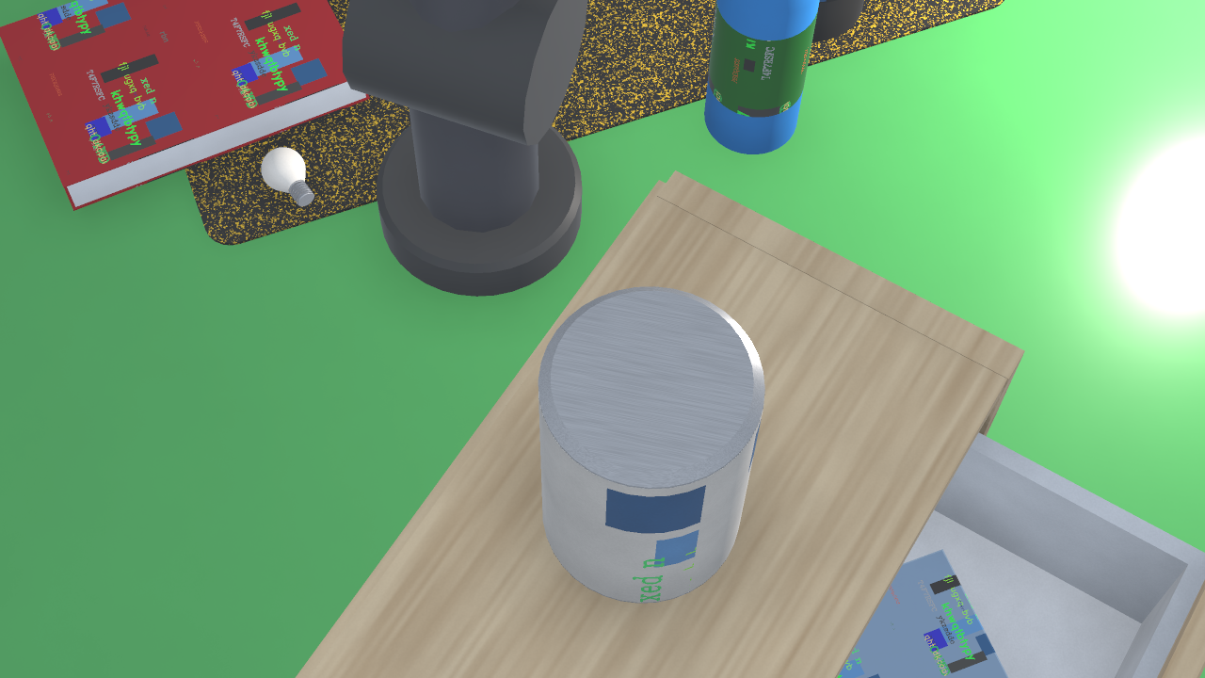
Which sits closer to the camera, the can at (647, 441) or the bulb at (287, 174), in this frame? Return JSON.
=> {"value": "can"}
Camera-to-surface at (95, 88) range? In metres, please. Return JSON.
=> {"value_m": 1.137}
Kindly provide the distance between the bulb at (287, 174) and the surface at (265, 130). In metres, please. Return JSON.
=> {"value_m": 0.052}
